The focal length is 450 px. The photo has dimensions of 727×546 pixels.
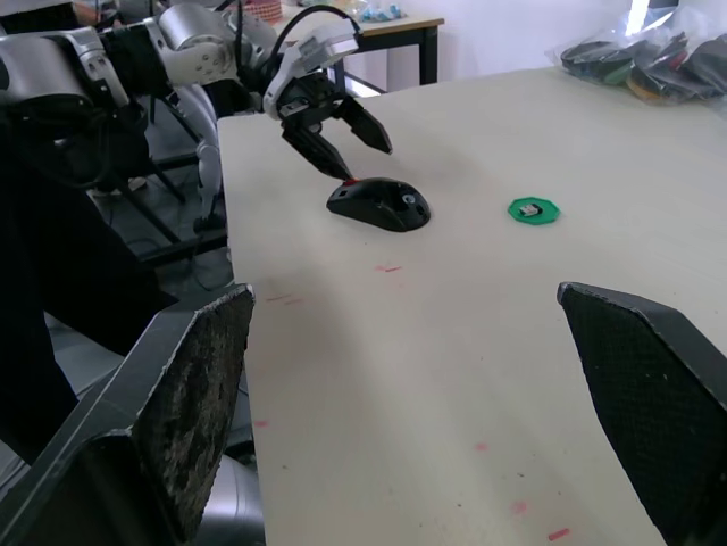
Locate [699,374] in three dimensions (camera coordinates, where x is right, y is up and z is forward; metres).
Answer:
(0.049, -0.015, 0.061)

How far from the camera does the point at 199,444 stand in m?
0.070

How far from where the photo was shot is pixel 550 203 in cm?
44.4

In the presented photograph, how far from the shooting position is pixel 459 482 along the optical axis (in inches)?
9.28

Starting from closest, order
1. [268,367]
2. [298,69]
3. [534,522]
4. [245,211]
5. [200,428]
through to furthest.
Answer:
[200,428], [534,522], [268,367], [298,69], [245,211]

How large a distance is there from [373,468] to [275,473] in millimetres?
56

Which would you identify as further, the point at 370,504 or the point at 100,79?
the point at 100,79

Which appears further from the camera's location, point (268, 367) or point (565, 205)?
point (565, 205)

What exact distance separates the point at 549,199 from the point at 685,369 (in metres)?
0.422

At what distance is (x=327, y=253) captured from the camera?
1.372 feet

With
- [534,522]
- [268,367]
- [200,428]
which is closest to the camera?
[200,428]

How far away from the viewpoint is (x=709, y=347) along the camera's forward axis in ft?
0.217

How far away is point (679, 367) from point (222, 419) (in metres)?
0.076

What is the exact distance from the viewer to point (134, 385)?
0.060 m

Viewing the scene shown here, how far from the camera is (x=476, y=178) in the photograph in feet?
1.669

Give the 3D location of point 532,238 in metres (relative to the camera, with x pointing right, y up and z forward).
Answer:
(0.159, 0.030, 0.404)

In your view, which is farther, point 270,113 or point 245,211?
point 245,211

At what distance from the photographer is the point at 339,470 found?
0.248 m

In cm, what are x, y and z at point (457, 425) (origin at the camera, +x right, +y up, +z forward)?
(5.8, -9.3, 26.1)

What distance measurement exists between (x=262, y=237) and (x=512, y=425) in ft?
0.980

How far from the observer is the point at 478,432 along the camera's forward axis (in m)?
0.257

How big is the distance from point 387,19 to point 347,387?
55.92 inches

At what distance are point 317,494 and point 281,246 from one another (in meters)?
0.251
